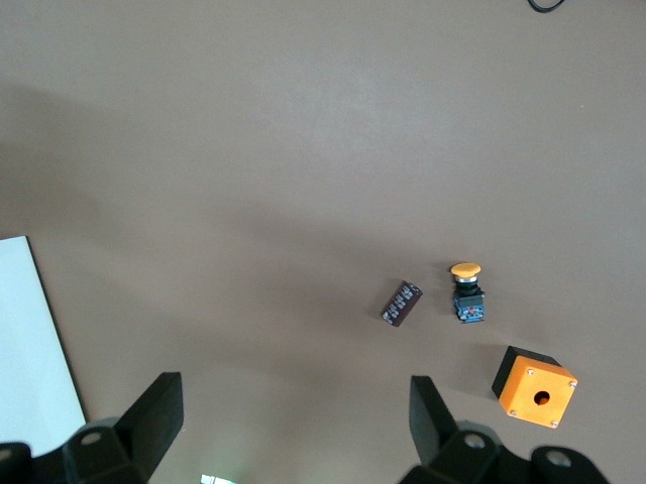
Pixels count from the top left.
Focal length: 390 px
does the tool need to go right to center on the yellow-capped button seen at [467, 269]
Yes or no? yes
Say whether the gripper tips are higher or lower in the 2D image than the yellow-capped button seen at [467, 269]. lower
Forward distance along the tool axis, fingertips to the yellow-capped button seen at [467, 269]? 36.6 cm
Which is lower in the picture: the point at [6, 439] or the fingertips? the point at [6, 439]
